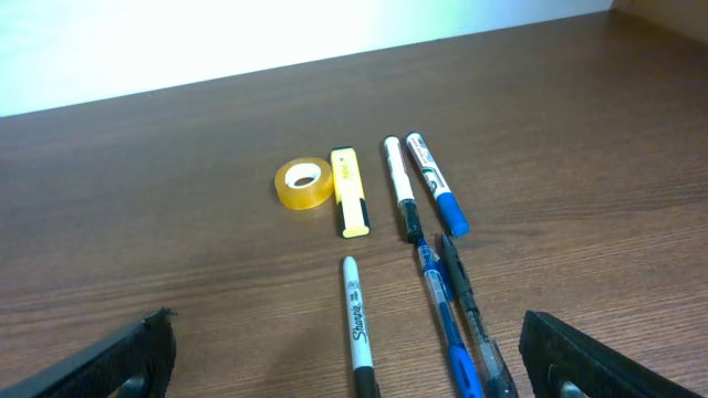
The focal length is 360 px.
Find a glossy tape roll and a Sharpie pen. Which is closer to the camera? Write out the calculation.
Glossy tape roll: at (303, 176), depth: about 34.9 cm
Sharpie pen: at (362, 360), depth: about 21.7 cm
Depths: 21.7 < 34.9
Closer to the camera: Sharpie pen
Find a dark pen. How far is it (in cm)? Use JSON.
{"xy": [488, 344], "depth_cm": 22.1}
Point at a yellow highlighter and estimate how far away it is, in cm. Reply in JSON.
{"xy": [343, 156], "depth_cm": 36.2}
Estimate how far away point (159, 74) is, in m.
0.559
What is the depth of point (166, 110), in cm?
51.4
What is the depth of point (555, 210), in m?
0.298
